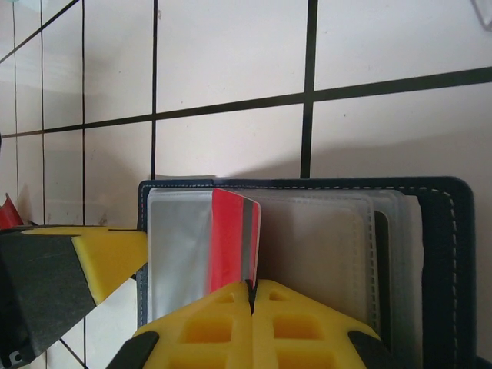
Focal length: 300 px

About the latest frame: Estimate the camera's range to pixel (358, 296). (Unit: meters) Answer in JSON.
{"value_m": 0.090}

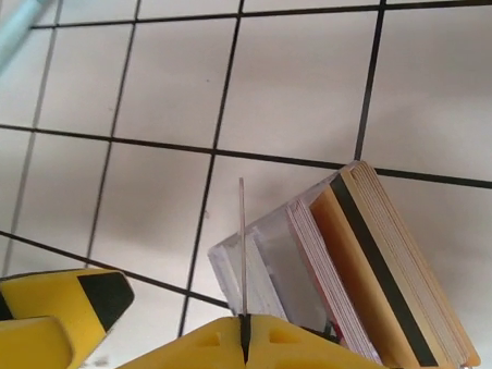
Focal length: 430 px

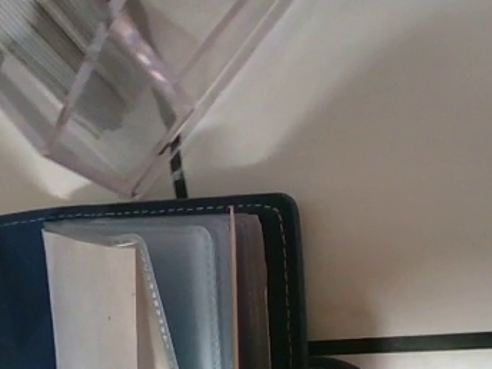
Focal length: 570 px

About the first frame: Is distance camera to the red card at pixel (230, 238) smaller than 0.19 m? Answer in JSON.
{"value": true}

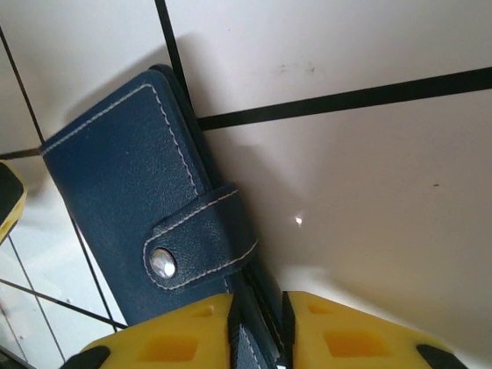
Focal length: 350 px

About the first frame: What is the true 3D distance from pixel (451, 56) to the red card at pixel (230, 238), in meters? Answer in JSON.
{"value_m": 0.087}

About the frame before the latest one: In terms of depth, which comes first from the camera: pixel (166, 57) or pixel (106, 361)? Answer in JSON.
{"value": "pixel (106, 361)"}

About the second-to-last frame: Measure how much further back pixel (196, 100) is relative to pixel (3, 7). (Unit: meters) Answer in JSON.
{"value_m": 0.049}

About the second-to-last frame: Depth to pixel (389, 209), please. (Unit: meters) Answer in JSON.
{"value_m": 0.133}

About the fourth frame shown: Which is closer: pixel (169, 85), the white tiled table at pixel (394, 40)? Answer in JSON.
{"value": "white tiled table at pixel (394, 40)"}

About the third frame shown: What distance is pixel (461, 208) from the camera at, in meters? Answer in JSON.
{"value_m": 0.126}

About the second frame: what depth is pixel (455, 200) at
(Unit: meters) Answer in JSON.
{"value_m": 0.231}

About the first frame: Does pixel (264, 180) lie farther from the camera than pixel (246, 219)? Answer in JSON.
{"value": true}

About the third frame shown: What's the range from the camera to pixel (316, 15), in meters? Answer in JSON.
{"value_m": 0.137}

